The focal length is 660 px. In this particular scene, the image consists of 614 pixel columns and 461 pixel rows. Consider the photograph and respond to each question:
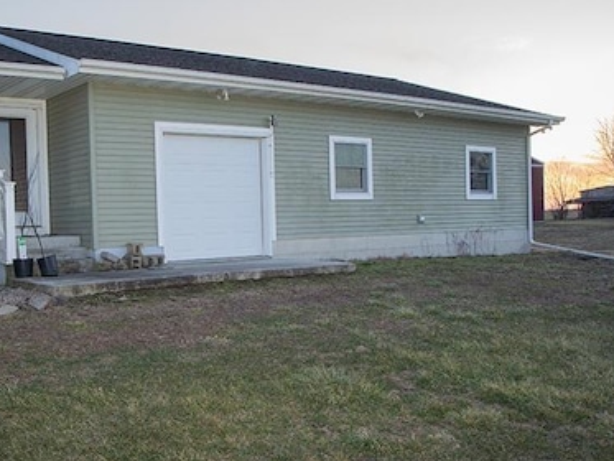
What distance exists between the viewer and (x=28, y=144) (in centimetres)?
1027

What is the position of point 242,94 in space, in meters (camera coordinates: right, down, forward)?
(-1.11, -2.33, 11.29)

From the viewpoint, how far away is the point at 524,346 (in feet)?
18.4

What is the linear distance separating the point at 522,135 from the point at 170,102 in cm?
977

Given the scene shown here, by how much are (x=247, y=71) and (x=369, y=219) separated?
3.80 m

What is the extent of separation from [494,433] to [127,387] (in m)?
2.26

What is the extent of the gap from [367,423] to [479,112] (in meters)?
12.3

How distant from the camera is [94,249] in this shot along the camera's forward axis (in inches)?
378

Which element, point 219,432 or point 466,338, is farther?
point 466,338

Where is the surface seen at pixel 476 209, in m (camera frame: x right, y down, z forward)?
(3.91, -0.48, 15.80)

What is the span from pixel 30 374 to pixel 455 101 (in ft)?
41.3

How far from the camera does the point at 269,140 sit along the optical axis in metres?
11.8

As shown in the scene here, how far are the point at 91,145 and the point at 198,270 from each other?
2.49 metres

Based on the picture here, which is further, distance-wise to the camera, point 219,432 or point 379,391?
point 379,391

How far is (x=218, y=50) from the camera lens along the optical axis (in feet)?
55.5

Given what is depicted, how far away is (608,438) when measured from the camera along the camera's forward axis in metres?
3.62

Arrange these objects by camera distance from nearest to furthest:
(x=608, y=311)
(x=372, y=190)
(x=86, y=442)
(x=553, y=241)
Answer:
(x=86, y=442) < (x=608, y=311) < (x=372, y=190) < (x=553, y=241)

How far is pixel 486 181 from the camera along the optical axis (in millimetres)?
16184

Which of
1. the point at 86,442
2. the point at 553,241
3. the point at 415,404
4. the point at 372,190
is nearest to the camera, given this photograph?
the point at 86,442

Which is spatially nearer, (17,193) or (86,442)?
(86,442)

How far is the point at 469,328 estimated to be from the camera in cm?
631

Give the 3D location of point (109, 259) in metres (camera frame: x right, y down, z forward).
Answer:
(-2.96, 0.43, 9.62)

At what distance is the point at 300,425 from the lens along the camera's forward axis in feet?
12.0
